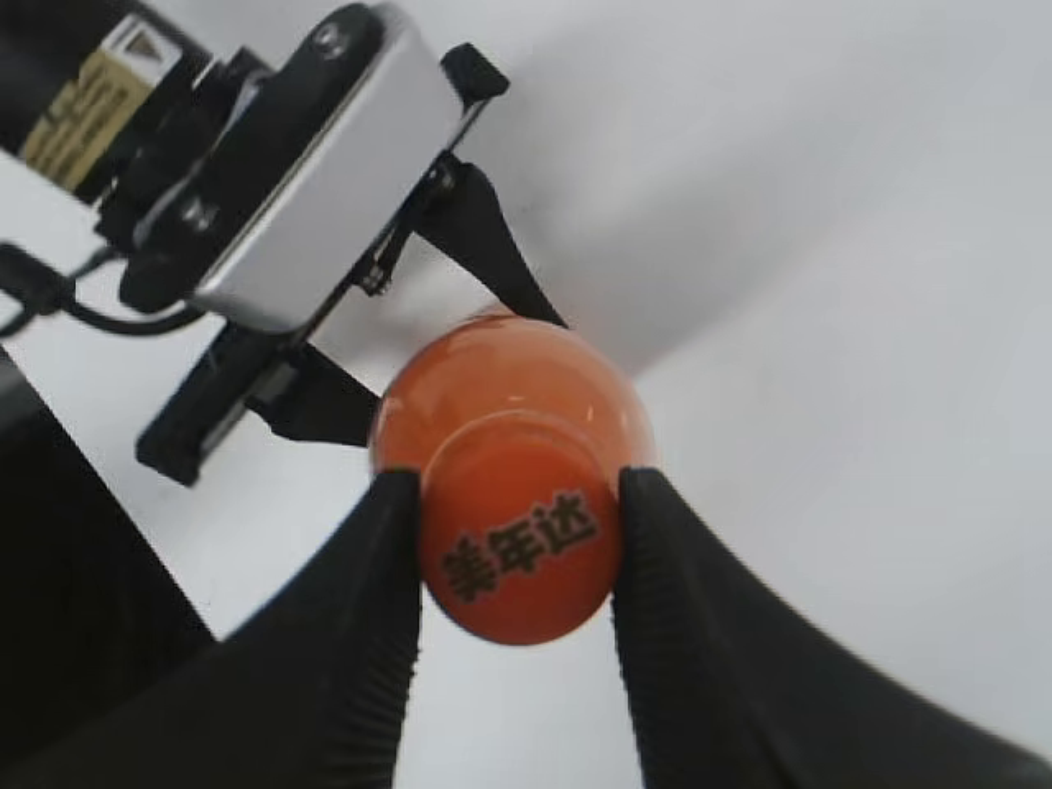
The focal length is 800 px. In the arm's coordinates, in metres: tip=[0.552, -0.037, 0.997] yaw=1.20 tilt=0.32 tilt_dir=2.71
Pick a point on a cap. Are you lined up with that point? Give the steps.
Cap: at (521, 551)
Going straight down, the gripper lands at: (522, 533)
Offset right in the picture ~ 0.000 m
Offset up in the picture ~ 0.001 m
Picture right, in the arm's axes = (cos(yaw), sin(yaw)) = (cos(1.20), sin(1.20)) = (0.362, 0.932)
Picture up, in the arm's axes = (-sin(yaw), cos(yaw)) = (-0.932, 0.362)
Move = offset right * picture right + offset up * picture up = 0.000 * (0.362, 0.932) + 0.001 * (-0.932, 0.362) = (-0.001, 0.000) m
New position = tip + move = (0.552, -0.037) + (-0.001, 0.000) = (0.551, -0.037) m
Distance to move = sqrt((-0.001)**2 + 0.000**2) = 0.001 m
Lined up (within 0.02 m)? 0.001 < 0.02, so yes
